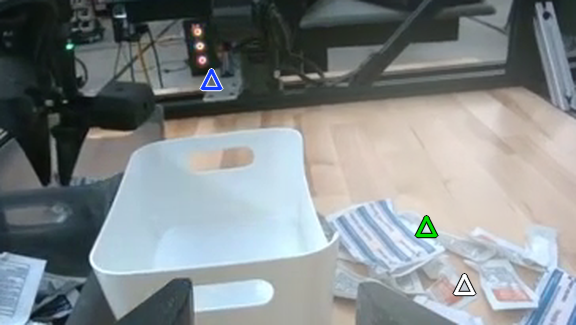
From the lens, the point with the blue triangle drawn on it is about 0.83 metres away.
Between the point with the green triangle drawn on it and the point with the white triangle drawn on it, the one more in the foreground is the point with the white triangle drawn on it.
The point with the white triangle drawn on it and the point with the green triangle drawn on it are 0.08 metres apart.
